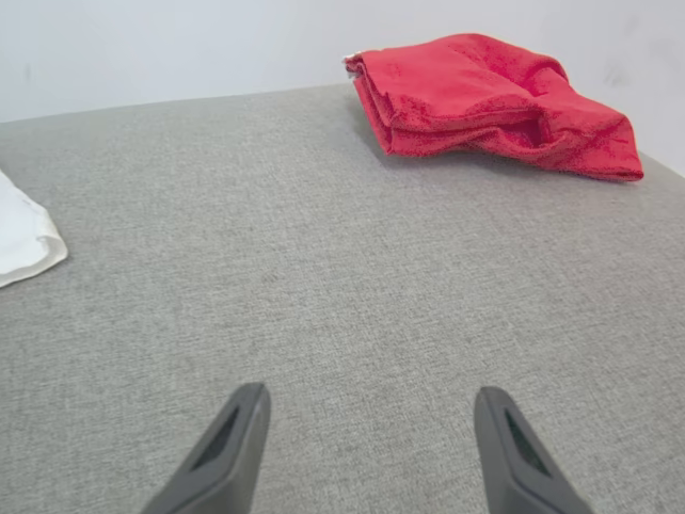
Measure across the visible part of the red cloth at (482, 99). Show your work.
True size ≈ 15.8 cm
Edges: (355, 84), (625, 116)
Size in the image = √((625 − 355)² + (116 − 84)²) = 272 px
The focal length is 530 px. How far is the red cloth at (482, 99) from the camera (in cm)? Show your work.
Depth = focal length × true size / size in the image = 530 × 15.8 / 272 = 30.8 cm
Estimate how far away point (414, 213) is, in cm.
26.5
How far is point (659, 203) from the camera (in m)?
0.288
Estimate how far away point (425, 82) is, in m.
0.299
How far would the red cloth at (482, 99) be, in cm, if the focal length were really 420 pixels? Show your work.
Depth = focal length × true size / size in the image = 420 × 15.8 / 272 = 24.4 cm
